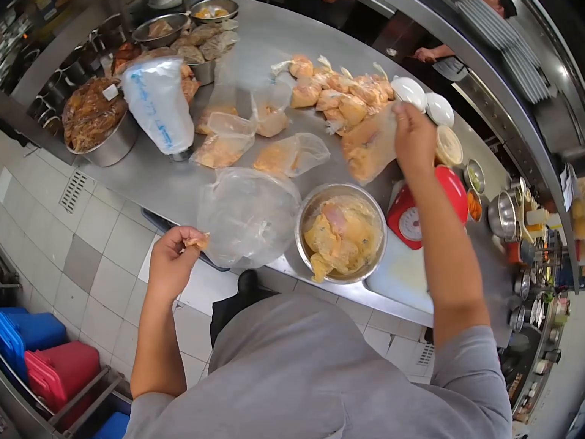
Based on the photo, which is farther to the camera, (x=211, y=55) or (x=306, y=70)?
(x=306, y=70)

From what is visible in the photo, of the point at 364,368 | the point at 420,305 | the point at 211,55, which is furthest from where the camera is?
the point at 420,305

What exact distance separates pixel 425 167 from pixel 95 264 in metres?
1.782

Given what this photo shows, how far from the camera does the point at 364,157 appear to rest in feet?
1.505

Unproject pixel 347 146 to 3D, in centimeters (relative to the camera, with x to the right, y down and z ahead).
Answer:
(11.6, -15.2, 46.7)

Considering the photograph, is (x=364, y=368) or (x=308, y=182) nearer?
(x=364, y=368)

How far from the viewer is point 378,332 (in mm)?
1523

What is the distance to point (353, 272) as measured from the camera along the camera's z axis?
524 millimetres

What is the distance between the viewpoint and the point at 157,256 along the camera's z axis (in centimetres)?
30.7

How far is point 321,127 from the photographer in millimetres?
669

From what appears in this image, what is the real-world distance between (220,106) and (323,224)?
0.384 meters

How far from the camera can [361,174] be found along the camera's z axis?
1.532ft

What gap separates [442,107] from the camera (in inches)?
29.74

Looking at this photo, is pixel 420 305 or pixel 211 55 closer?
pixel 211 55

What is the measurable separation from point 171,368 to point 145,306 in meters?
0.118

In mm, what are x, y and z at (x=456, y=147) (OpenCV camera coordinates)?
(611, -269, 682)

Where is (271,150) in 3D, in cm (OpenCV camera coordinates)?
(-4.9, -16.3, 53.4)

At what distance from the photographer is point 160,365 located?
27.5cm

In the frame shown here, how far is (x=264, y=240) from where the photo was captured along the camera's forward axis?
50.1cm

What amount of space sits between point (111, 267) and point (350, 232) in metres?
1.472

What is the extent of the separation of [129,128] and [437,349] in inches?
29.90

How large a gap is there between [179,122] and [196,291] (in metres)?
1.225

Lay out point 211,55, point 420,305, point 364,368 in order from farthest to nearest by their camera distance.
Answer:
1. point 420,305
2. point 211,55
3. point 364,368
